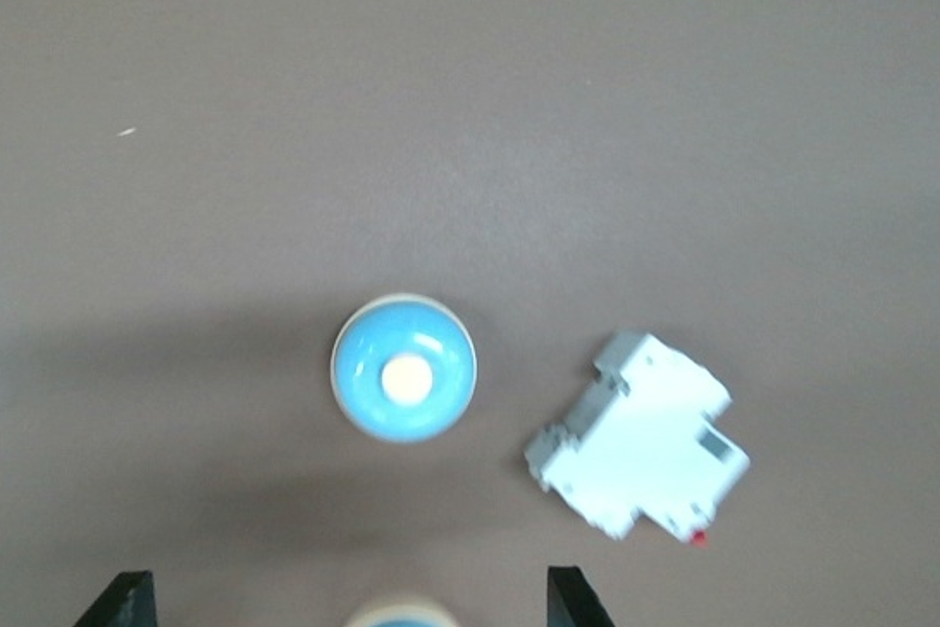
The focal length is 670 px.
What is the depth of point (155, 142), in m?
0.290
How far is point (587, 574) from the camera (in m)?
0.310
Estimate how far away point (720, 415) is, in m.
0.305
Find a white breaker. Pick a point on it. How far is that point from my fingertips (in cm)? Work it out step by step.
Where the fingertips would meet: pixel (350, 581), depth ~ 16.4 cm
White breaker: pixel (634, 455), depth ~ 27.1 cm
Forward = object depth - fingertip depth = 27.1 - 16.4 = 10.7 cm
Right of the fingertips ~ 10.8 cm
Down from the fingertips ~ -1.2 cm
Straight-line distance = sqrt(forward**2 + right**2 + down**2) = sqrt(10.7**2 + 10.8**2 + (-1.2)**2) = 15.3 cm
